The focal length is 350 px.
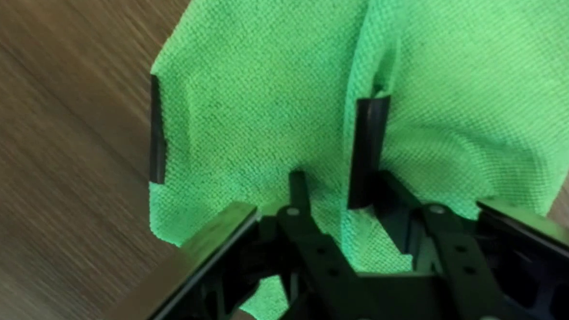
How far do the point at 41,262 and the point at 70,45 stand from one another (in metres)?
0.121

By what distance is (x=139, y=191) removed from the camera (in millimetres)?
181

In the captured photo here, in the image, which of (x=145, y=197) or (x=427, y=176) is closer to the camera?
(x=427, y=176)

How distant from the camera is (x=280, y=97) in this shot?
0.148 meters

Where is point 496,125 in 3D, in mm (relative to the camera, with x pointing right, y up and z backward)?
(87, 14, -145)

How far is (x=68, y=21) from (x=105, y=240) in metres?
0.111

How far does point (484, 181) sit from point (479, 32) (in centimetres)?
6.3

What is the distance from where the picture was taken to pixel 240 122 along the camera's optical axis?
15.1cm

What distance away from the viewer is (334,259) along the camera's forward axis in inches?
3.66

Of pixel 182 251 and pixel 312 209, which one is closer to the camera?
pixel 182 251

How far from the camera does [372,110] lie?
0.140 m

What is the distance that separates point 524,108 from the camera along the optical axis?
143mm

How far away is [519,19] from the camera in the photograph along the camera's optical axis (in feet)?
0.446

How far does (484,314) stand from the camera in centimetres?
7.2

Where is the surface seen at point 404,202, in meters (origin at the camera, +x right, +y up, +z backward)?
(0.047, -0.017, -0.137)

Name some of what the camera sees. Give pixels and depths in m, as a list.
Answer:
- black strip (370, 142): 0.145 m

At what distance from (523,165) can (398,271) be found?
0.235 feet
